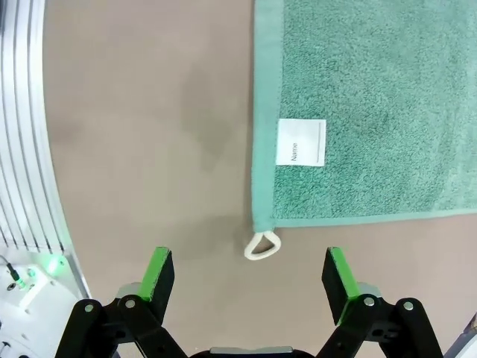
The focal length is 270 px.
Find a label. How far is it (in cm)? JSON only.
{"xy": [302, 142], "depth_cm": 17.7}
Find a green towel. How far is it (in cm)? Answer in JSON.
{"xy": [373, 98], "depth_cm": 16.8}
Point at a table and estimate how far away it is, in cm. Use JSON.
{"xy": [150, 112], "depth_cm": 16.7}
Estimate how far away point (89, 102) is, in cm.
16.1
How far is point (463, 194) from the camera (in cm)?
20.5
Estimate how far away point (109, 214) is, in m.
0.194
